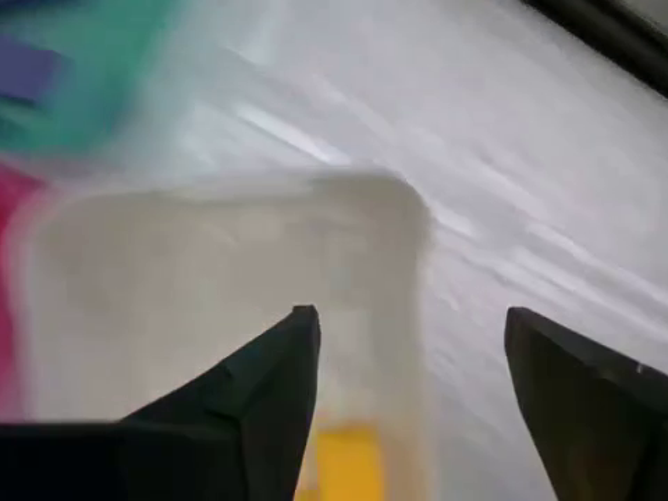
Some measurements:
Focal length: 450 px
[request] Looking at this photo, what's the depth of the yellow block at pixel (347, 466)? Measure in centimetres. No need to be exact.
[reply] roughly 24 centimetres
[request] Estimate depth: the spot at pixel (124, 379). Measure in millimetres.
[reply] roughly 240 millimetres
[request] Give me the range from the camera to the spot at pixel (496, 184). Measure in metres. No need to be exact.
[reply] roughly 0.25 metres
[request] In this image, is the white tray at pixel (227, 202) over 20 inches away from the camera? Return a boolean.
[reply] false
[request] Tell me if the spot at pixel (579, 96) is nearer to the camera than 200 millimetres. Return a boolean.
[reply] false
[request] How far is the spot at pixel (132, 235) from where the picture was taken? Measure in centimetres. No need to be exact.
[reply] roughly 24 centimetres
